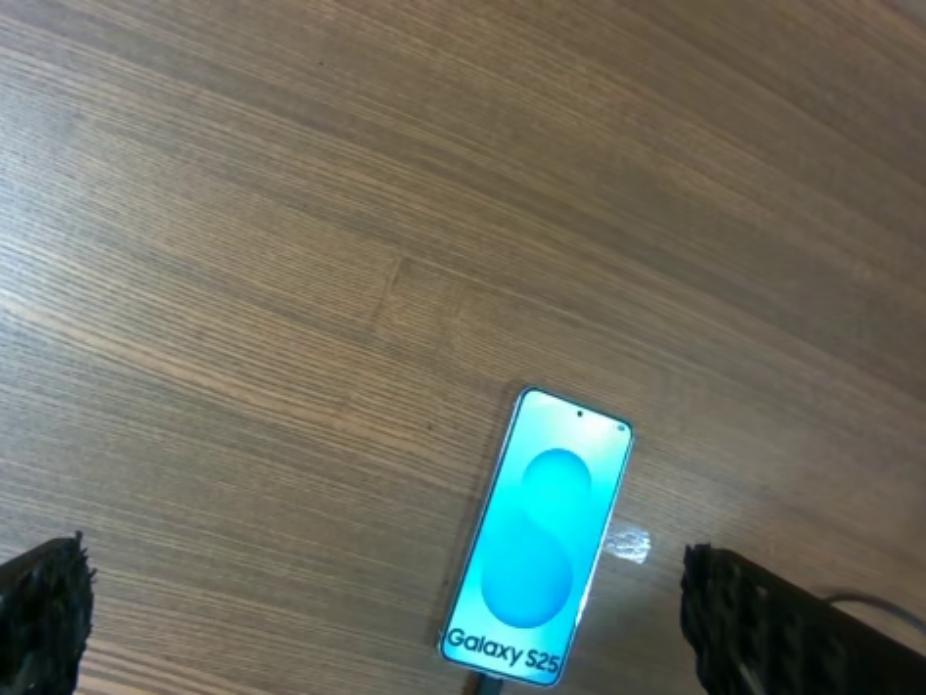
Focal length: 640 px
end effector lateral offset to the phone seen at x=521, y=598: Right 64 mm.
Wrist image vertical direction from the tool axis for the phone: Down.
